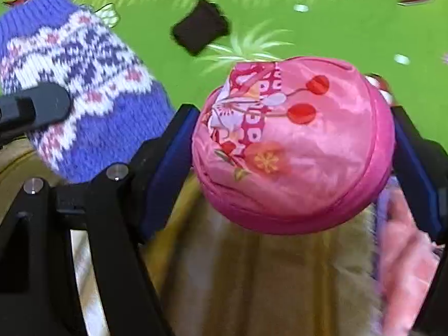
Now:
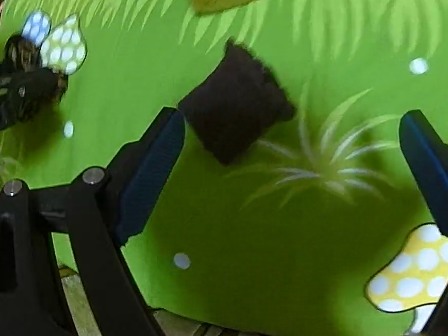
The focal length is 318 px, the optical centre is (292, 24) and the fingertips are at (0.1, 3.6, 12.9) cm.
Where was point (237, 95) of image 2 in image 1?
[199, 15]
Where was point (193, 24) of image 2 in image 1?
out of view
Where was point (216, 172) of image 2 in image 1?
[187, 60]
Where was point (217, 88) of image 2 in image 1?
[192, 20]
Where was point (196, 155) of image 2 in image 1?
[177, 53]
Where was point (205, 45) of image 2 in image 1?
[188, 7]
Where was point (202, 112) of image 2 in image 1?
[182, 33]
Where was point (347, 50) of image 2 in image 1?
[261, 3]
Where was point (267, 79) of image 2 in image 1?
[218, 11]
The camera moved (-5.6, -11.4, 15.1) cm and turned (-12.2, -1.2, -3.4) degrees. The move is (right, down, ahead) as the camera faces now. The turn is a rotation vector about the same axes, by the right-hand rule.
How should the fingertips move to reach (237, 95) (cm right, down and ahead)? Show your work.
In image 1: (199, 15)
Lens distortion: small
Corrected for the turn = (199, 15) rotated by (12.2, 1.2, 3.4) degrees = (206, -59)
Parallax in y = -59 - 95 = -154 px
Pixels from centre = -59 - 24 = -83 px
Depth = (focal length * move down - pixels from centre * move ahead) / parallax = (318 * (-11.4) - (-83) * 15.1) / (-154) = (-3625.2 - (-1253.3)) / (-154) = -2371.9 / (-154) = 15.4 cm
Right of the camera = (x - centre x) * depth / focal length = (237 - 292) * 15.4 / 318 = -2.7 cm
Down from the camera = (y - centre y) * depth / focal length = (95 - 24) * 15.4 / 318 = 3.4 cm
Offset = (right, down, depth) - fingertips = (-2.7, 3.4, 15.4) - (0.1, 3.6, 12.9) = (-2.8, -0.2, 2.5) cm
Between the fingers? no
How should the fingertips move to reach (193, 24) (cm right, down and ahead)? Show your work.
In image 1: out of view, so can't triangulate
Estimated depth: about 20.4 cm
Right of the camera: about -6.6 cm
Down from the camera: about 0.0 cm
Offset = (right, down, depth) - fingertips = (-6.6, 0.0, 20.4) - (0.1, 3.6, 12.9) = (-6.7, -3.6, 7.5) cm
Between the fingers? no
